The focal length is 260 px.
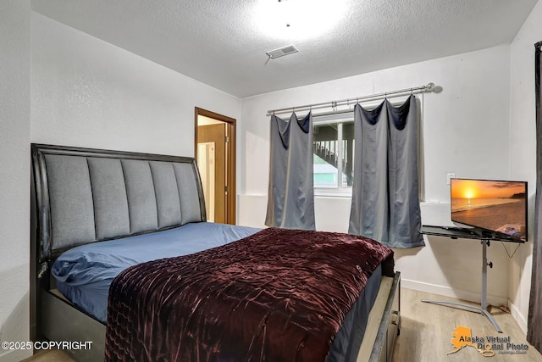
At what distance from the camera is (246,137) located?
13.9ft

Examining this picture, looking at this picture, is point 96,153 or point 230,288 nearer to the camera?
point 230,288

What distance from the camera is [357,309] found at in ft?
4.39

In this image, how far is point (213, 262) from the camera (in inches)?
59.9

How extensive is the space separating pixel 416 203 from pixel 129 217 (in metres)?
2.96

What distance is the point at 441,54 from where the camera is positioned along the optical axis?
108 inches

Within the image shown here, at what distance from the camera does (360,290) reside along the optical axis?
132cm

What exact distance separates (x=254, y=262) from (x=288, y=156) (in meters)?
2.36

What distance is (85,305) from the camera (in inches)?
63.4

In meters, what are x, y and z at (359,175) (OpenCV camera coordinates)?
(1.08, -0.07, 3.18)

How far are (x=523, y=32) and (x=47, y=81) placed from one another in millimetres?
3966

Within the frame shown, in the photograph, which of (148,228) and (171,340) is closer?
(171,340)

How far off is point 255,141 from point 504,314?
3501 mm

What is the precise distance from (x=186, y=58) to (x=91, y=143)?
1.31 meters

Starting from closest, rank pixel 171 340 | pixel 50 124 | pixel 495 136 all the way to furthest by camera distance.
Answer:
1. pixel 171 340
2. pixel 50 124
3. pixel 495 136

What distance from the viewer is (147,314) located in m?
1.23

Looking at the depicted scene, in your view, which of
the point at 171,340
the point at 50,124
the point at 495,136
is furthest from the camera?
the point at 495,136

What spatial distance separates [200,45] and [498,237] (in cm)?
318

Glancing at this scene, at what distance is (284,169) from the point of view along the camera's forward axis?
378cm

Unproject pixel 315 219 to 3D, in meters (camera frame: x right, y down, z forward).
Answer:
(0.61, 0.53, 3.55)

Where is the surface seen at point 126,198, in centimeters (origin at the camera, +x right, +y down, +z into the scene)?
(-138, 17, 249)

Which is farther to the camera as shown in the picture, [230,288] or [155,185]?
[155,185]

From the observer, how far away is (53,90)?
7.05 feet
